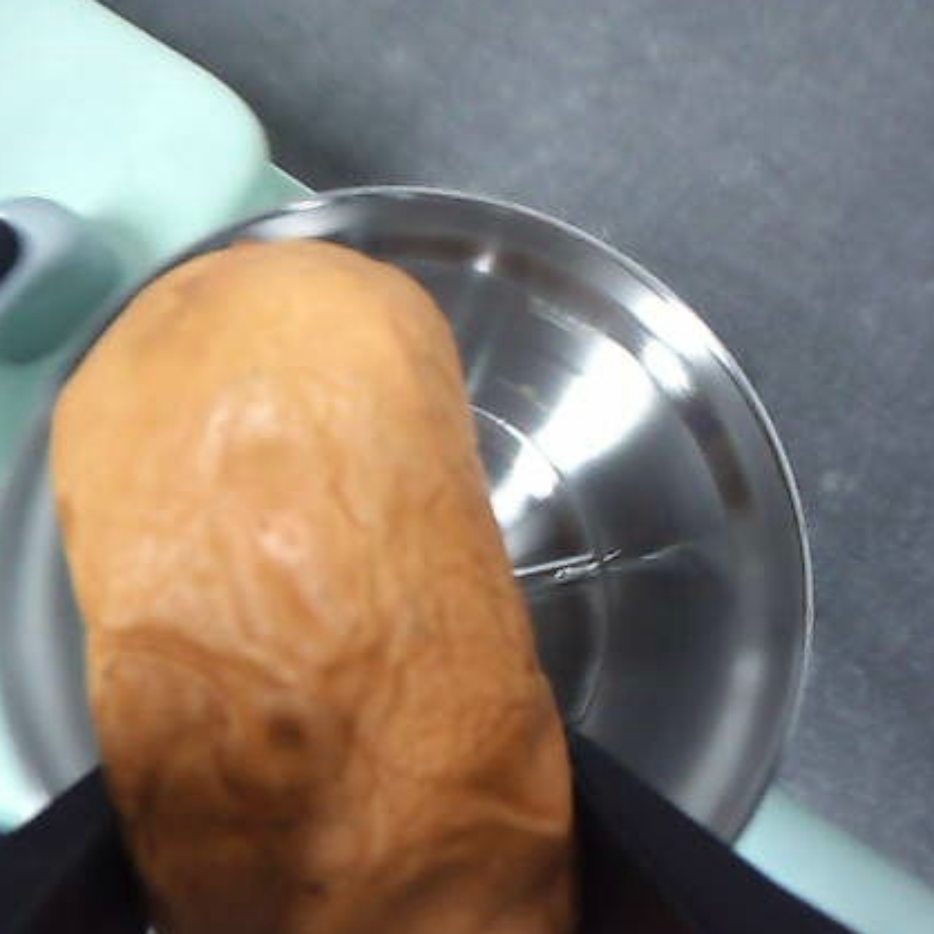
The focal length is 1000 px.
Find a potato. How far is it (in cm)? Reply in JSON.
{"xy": [302, 640], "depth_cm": 9.3}
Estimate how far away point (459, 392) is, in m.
0.111
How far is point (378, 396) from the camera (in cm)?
10.1
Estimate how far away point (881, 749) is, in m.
0.325
